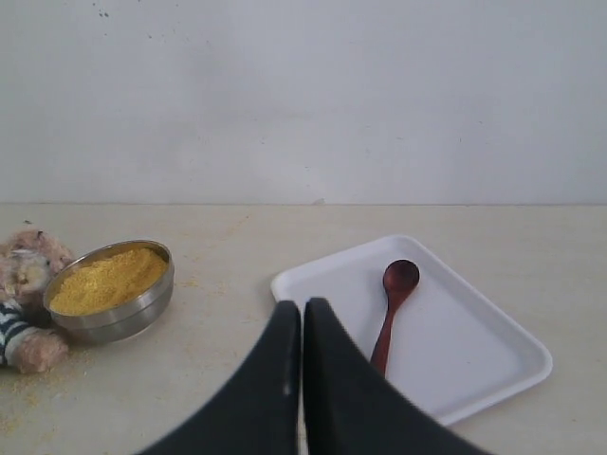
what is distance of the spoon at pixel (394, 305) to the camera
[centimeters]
50.6
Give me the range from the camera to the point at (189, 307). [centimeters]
56.8
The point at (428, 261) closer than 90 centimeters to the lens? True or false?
True.
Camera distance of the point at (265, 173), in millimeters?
740
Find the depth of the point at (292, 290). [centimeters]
56.7
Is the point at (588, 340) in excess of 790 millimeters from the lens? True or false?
False.
